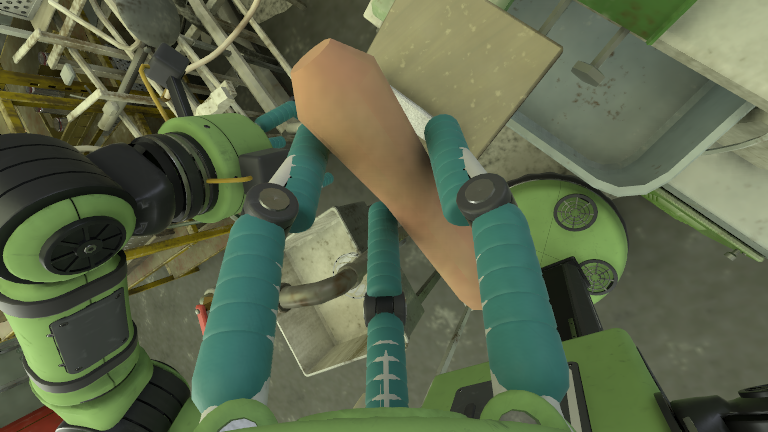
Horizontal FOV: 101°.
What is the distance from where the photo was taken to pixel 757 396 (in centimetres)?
23.6

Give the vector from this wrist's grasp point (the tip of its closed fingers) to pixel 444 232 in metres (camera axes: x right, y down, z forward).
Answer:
(0.027, 0.022, 0.008)

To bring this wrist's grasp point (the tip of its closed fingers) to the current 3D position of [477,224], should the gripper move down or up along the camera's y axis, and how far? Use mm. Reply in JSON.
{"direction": "down", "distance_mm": 17}

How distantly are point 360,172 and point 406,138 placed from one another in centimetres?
2.0

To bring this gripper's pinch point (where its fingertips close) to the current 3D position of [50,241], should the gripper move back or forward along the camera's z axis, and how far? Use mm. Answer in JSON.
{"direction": "forward", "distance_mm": 23}

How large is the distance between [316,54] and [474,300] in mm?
139

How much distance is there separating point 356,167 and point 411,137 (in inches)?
0.87

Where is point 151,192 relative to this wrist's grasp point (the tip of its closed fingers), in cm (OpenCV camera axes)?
(-14.1, 0.1, 6.7)

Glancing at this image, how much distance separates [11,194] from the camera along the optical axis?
5.70 inches

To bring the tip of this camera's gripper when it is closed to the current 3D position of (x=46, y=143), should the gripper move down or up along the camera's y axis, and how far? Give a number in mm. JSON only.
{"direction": "up", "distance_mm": 24}

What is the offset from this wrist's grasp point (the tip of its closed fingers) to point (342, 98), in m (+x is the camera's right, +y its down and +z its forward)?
(-0.010, -0.019, -0.036)

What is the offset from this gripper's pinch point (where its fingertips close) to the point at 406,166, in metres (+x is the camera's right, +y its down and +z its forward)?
(0.010, -0.003, -0.016)

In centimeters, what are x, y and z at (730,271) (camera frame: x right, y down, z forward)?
(128.2, 20.5, 118.5)

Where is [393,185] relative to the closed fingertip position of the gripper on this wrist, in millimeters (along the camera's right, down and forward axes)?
(5, 4, -13)

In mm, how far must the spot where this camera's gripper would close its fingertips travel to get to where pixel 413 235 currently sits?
31

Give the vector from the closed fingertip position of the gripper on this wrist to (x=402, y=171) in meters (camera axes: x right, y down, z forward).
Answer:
(0.008, -0.001, -0.015)

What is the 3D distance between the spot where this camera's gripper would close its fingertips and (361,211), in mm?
943

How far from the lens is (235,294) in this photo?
0.066 m

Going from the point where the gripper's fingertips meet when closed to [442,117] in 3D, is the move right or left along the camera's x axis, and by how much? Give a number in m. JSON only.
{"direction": "right", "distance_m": 0.023}

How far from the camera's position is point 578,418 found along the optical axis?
290 mm
